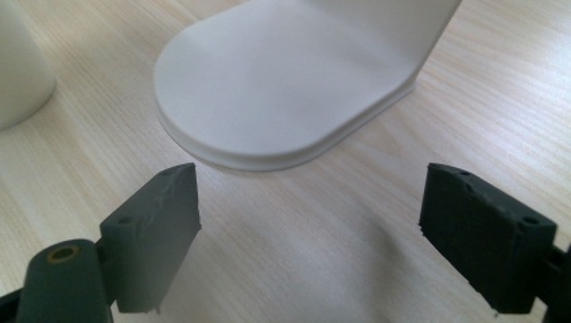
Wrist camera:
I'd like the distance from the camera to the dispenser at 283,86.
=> It's 14.1 centimetres away.
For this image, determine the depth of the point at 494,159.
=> I'd say 13.9 centimetres.
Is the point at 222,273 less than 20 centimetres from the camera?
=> Yep
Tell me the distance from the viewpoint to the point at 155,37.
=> Roughly 16.9 centimetres from the viewpoint.
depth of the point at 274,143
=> It's about 12.5 centimetres away.
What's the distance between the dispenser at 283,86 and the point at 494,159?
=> approx 10.7 centimetres
